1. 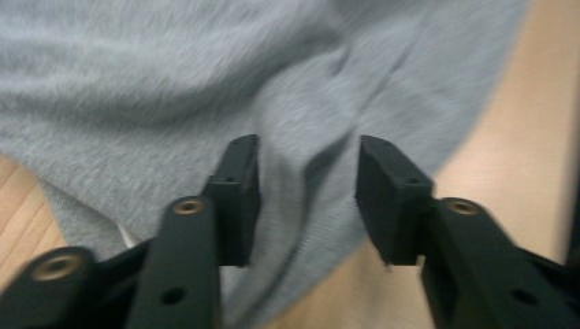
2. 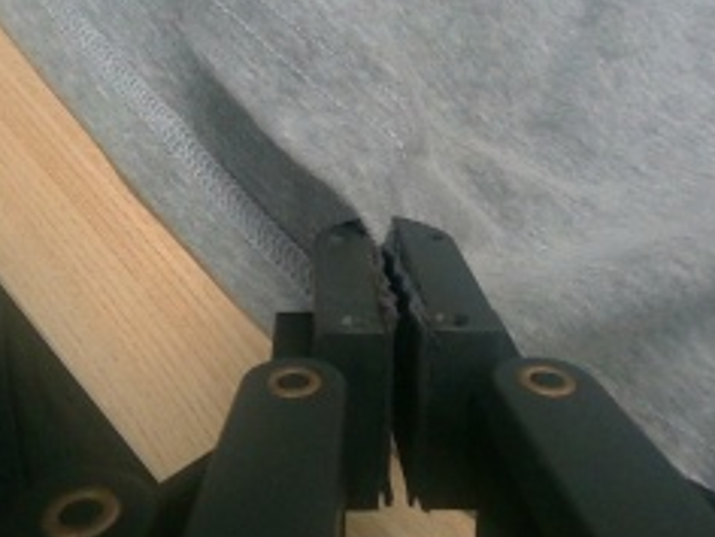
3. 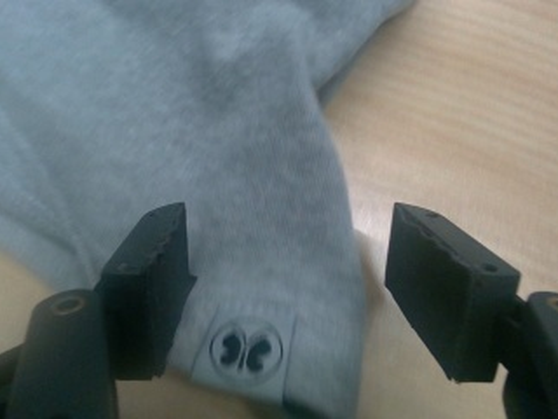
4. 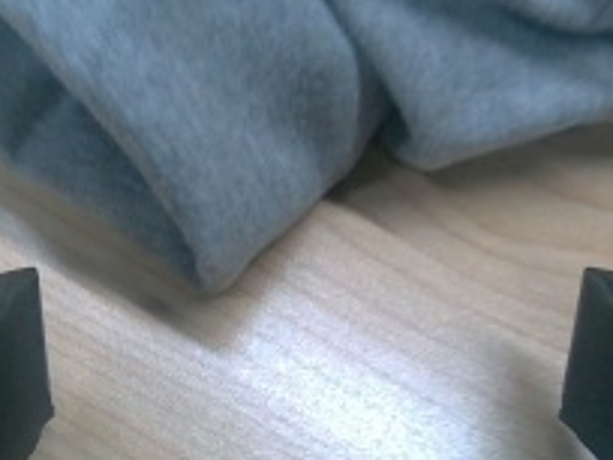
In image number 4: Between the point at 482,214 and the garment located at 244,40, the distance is 0.06 meters.
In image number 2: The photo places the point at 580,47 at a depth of 0.17 meters.
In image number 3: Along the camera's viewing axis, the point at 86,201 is 0.10 meters out.
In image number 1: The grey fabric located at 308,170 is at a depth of 0.12 meters.
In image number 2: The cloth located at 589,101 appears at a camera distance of 0.16 meters.
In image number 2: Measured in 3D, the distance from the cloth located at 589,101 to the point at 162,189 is 0.11 meters.
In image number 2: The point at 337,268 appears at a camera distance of 0.10 meters.
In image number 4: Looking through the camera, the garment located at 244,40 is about 0.10 meters away.
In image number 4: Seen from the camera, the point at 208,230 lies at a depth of 0.10 meters.
